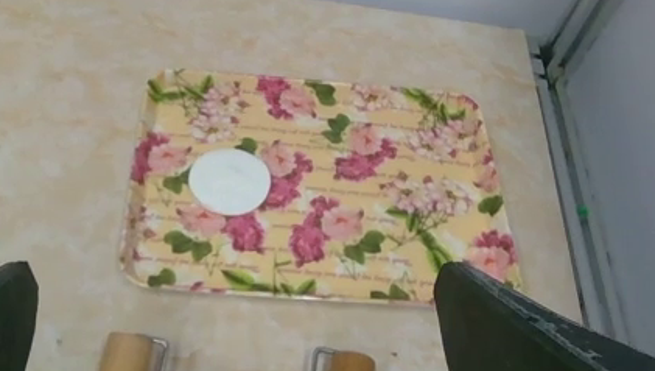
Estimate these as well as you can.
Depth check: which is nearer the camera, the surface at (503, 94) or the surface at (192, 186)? The surface at (192, 186)
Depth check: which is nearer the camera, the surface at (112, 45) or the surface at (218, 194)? The surface at (218, 194)
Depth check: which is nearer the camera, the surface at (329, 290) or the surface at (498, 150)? The surface at (329, 290)
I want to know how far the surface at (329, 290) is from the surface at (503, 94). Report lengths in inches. Roughly 11.1in
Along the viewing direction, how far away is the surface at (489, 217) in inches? Roughly 22.2in
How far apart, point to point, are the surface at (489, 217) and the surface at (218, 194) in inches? Roughly 8.7in
